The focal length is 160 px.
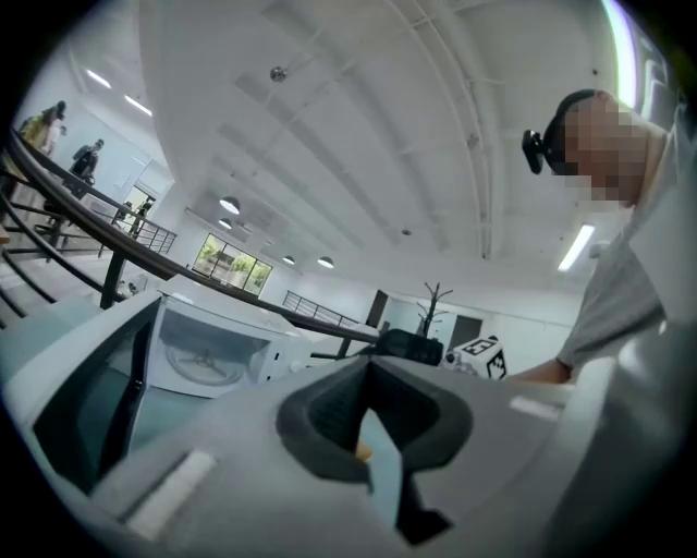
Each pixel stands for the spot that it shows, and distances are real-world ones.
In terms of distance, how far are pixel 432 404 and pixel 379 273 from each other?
5.03m

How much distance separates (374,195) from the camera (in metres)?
3.52

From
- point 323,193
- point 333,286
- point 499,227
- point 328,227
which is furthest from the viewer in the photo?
point 333,286

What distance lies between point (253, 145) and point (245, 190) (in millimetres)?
1579

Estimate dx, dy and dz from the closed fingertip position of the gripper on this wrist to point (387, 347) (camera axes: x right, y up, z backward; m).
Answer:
(0.152, -0.336, -0.738)

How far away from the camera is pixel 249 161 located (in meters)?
3.11

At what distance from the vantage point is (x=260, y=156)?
9.921 feet

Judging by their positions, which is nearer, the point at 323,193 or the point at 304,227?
the point at 323,193

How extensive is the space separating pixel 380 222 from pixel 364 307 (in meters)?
2.66

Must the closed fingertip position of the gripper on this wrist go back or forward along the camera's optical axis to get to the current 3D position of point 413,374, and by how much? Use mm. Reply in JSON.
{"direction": "back", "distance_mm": 33}

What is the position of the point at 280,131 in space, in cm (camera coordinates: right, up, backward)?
(-153.5, 287.6, -244.0)

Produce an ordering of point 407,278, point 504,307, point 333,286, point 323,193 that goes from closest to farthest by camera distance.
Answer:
point 504,307
point 323,193
point 407,278
point 333,286

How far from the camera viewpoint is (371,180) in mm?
3139

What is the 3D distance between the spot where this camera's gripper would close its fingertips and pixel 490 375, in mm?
235

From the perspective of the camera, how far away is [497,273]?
3182 mm

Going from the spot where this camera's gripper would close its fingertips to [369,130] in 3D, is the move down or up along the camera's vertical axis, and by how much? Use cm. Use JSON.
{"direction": "up", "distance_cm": 240.6}

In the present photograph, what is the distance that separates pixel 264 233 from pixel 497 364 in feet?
23.00

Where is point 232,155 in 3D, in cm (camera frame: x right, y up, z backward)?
(-310.1, 299.5, -291.4)

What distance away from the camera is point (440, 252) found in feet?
13.89

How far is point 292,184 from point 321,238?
7.543 ft

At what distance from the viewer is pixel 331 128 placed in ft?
7.53

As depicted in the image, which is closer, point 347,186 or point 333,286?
point 347,186

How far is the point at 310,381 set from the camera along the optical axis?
0.224 feet

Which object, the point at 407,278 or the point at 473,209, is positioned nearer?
the point at 473,209

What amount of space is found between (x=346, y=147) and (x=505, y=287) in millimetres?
4461

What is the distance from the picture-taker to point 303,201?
13.781ft

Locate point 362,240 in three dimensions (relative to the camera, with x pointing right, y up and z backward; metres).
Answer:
(0.140, 1.162, -5.234)
